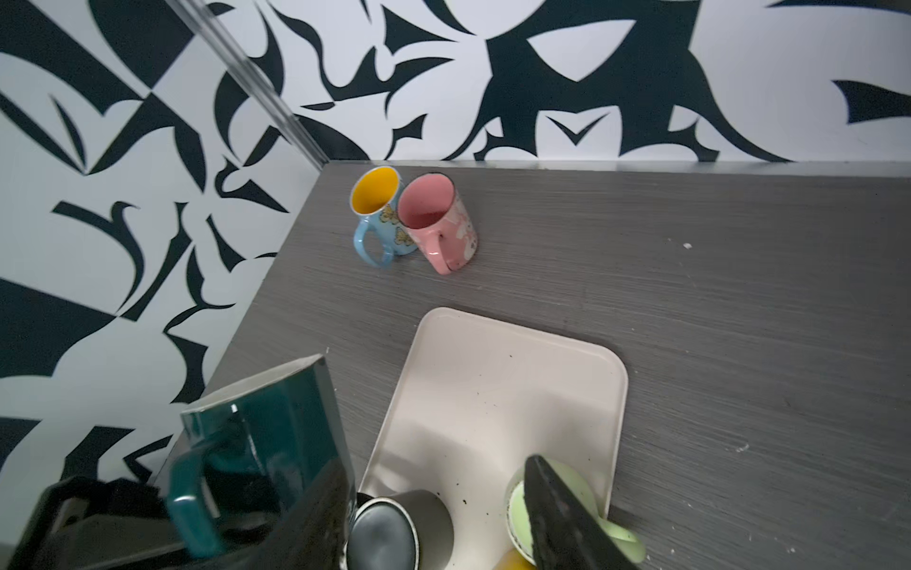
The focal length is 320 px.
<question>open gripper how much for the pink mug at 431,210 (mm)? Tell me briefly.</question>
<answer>Around 80 mm, I'd say.</answer>
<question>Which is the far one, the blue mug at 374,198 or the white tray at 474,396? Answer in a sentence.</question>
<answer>The blue mug sits farther back.</answer>
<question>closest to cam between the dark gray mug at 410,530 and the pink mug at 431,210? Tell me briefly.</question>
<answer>Looks like the dark gray mug.</answer>
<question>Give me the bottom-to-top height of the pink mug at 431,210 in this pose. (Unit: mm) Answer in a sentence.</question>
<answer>It's 116 mm tall.</answer>
